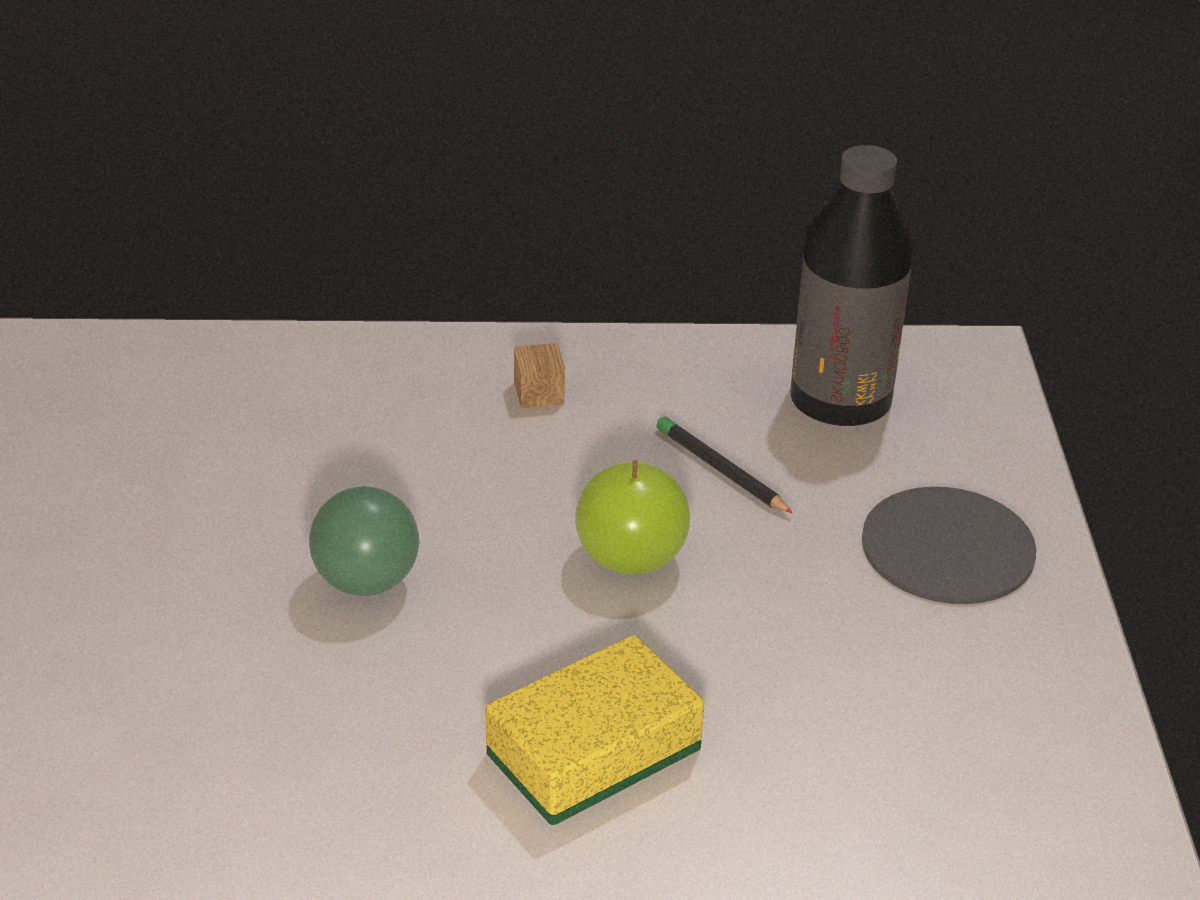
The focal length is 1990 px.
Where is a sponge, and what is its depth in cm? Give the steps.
Position in the image: (593, 728)
Edge pixels: (504, 772), (685, 682)
Size in pixels = sqrt((685 - 504)^2 + (772 - 682)^2) = 202 px
Real size: about 9.5 cm
Depth = focal length * real size / size in pixels = 1990 * 9.5 / 202 = 93.6 cm
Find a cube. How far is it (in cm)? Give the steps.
Position in the image: (539, 375)
Edge pixels: (536, 345), (542, 405)
Size in pixels = sqrt((542 - 536)^2 + (405 - 345)^2) = 60 px
Real size: about 3.5 cm
Depth = focal length * real size / size in pixels = 1990 * 3.5 / 60 = 116.1 cm
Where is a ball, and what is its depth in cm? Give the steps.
Position in the image: (364, 541)
Edge pixels: (309, 541), (418, 541)
Size in pixels = 418 - 309 = 109 px
Real size: about 5.5 cm
Depth = focal length * real size / size in pixels = 1990 * 5.5 / 109 = 100.4 cm
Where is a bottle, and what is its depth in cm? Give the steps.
Position in the image: (853, 295)
Edge pixels: (835, 424), (872, 146)
Size in pixels = sqrt((872 - 835)^2 + (424 - 146)^2) = 280 px
Real size: about 16.6 cm
Depth = focal length * real size / size in pixels = 1990 * 16.6 / 280 = 118.0 cm
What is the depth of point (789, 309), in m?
2.556
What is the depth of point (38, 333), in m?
1.221
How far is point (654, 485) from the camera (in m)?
1.030
